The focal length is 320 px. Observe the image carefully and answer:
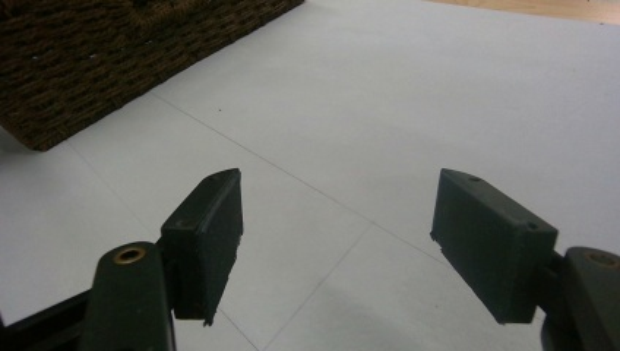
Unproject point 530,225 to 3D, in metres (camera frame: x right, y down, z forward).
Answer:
(0.047, 0.011, 0.068)

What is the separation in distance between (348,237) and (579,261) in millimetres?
129

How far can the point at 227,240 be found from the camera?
0.283ft

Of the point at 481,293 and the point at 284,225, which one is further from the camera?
the point at 284,225

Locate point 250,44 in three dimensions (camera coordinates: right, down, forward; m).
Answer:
(-0.070, -0.155, 0.377)

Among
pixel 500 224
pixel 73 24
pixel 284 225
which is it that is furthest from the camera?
pixel 73 24

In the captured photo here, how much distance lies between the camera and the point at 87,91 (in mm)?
300

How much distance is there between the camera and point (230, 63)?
13.95 inches

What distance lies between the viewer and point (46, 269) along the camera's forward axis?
20.5 centimetres

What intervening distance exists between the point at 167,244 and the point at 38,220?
0.790ft

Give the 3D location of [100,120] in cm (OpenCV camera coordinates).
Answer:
(-21.0, -5.5, 31.7)

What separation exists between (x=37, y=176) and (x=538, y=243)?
0.351 m

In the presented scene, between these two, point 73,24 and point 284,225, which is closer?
point 284,225

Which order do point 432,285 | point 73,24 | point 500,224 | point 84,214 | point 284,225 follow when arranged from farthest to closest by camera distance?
point 73,24 → point 84,214 → point 284,225 → point 432,285 → point 500,224

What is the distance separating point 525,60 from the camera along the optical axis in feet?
0.893

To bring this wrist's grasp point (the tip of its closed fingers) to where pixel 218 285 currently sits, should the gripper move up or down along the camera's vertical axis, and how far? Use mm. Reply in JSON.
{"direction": "down", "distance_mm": 21}

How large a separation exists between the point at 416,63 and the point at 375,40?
0.210ft

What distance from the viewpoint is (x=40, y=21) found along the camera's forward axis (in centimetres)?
25.4

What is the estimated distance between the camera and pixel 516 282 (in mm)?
68

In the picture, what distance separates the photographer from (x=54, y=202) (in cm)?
24.7

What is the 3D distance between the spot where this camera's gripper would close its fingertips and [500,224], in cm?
5.4

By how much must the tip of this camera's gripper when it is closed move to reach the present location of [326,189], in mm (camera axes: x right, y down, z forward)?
(3, 3, 101)

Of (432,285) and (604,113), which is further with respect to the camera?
(604,113)

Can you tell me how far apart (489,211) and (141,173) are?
0.829 feet

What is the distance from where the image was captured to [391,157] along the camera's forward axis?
0.732 feet

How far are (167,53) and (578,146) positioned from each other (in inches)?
14.58

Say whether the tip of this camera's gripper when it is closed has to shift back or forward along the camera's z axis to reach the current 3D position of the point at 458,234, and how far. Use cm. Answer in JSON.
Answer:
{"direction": "back", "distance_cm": 2.3}
